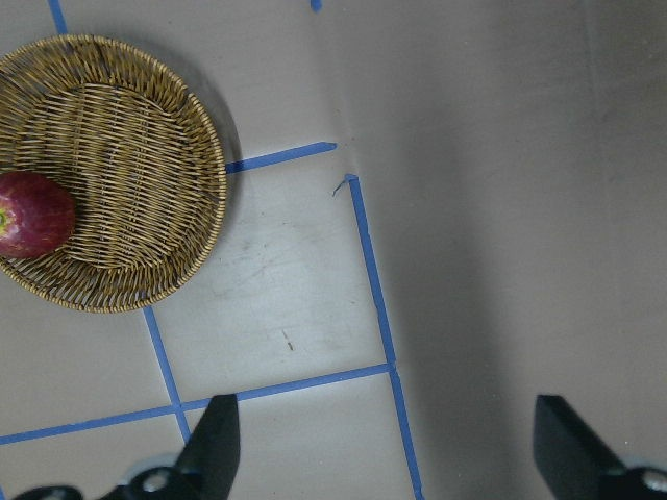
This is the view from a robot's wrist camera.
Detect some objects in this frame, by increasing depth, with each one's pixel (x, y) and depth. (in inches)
1. red apple: [38, 215]; 16.5 in
2. wicker basket: [139, 155]; 18.3 in

